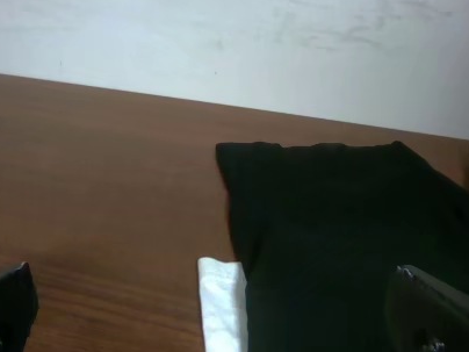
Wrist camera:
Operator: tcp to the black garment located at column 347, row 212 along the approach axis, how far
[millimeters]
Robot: Still 254 millimeters.
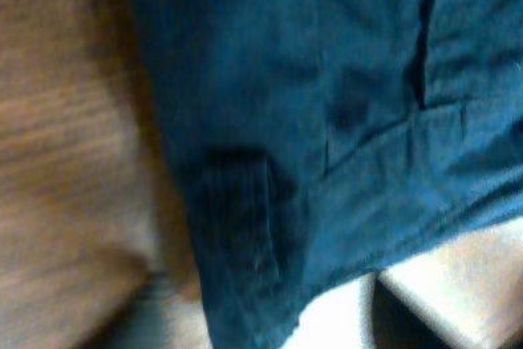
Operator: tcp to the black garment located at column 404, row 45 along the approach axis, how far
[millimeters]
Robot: Still 27 millimeters.
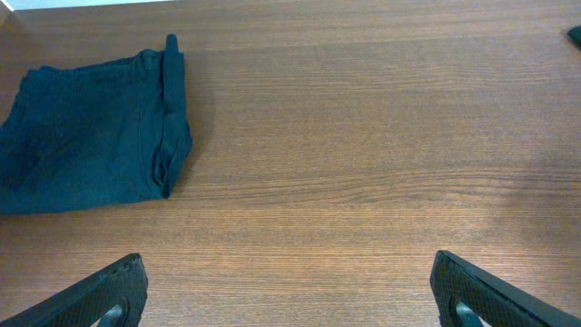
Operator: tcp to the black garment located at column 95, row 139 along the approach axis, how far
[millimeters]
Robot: Still 288 millimeters.
